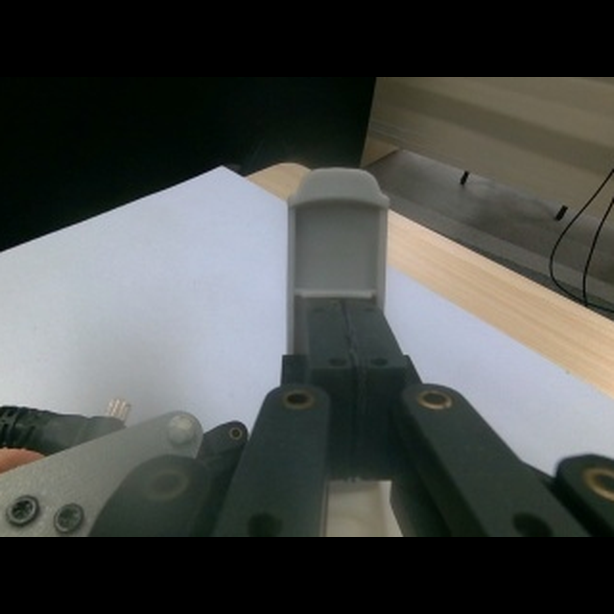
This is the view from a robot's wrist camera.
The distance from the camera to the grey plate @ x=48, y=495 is 0.06 m.
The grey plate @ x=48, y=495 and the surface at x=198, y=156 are 0.82 m apart.
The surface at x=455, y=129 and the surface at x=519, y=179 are 0.25 m apart.
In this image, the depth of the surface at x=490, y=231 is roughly 1.55 m.
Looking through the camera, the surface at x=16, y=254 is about 0.36 m away.
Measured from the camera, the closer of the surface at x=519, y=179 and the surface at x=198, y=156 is the surface at x=198, y=156.
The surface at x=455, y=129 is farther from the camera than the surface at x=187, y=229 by 0.92 m.
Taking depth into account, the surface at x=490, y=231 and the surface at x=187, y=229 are 1.42 m apart.
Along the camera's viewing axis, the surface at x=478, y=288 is 0.37 m out.
